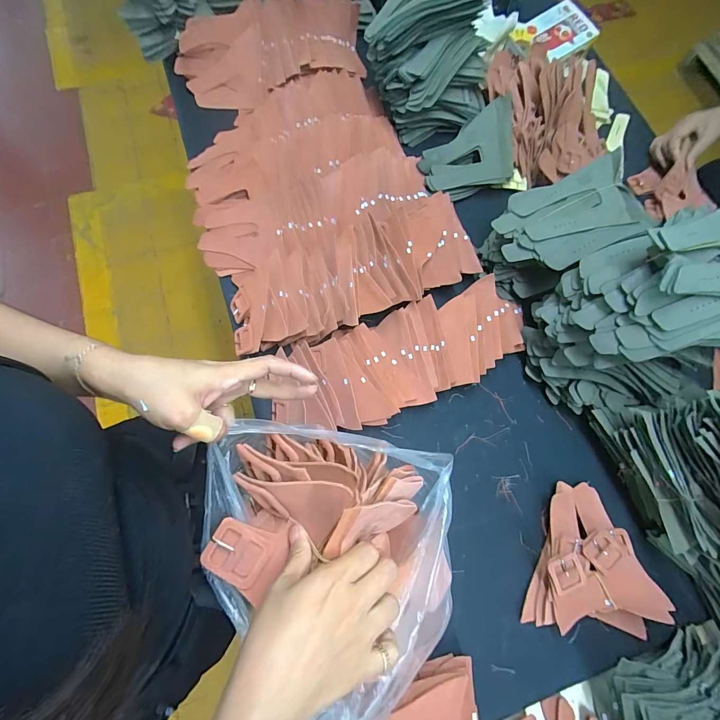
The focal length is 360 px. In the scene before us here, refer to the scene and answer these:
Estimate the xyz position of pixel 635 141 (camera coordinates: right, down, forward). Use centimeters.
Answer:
(61.7, -48.9, 80.5)

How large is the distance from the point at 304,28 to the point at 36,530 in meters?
0.99

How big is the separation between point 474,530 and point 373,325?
372 mm

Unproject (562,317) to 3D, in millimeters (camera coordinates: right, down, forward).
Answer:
(289, -60, 512)

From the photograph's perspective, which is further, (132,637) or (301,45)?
(301,45)

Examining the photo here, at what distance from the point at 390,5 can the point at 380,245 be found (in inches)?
17.53

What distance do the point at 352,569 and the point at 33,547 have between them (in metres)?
0.19

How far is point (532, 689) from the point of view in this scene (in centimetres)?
49.4

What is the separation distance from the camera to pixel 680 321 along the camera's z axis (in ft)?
1.34

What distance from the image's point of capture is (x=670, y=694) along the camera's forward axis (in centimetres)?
43.4

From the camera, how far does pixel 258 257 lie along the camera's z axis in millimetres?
639

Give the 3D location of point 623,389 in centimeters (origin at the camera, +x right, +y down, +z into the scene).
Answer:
(39.4, 4.4, 53.6)

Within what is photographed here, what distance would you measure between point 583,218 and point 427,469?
1.462 ft

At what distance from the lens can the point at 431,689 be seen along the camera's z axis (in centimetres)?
45.3

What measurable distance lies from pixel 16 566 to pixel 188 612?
24.4 centimetres

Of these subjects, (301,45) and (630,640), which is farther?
(301,45)

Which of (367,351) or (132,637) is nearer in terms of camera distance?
(132,637)

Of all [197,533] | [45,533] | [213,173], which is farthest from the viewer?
[213,173]

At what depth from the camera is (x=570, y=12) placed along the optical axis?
74.8 cm

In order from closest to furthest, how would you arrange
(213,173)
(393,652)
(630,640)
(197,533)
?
1. (393,652)
2. (197,533)
3. (630,640)
4. (213,173)

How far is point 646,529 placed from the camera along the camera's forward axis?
0.54 metres

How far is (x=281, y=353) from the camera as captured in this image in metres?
0.58

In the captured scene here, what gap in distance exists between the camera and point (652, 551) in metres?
0.54
